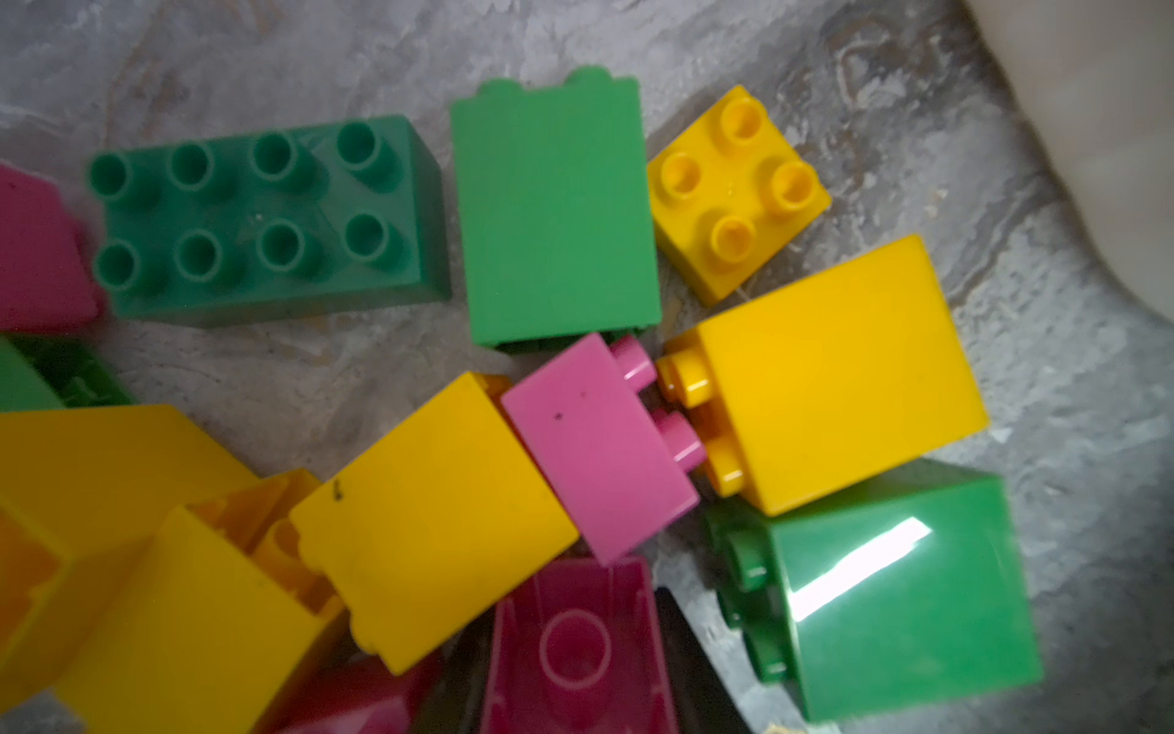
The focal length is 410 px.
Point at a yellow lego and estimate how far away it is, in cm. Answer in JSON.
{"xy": [821, 383], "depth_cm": 6.6}
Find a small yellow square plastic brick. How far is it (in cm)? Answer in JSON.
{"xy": [438, 521], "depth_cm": 6.9}
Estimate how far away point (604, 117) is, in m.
0.07
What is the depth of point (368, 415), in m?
0.10
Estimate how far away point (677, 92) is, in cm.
9.8
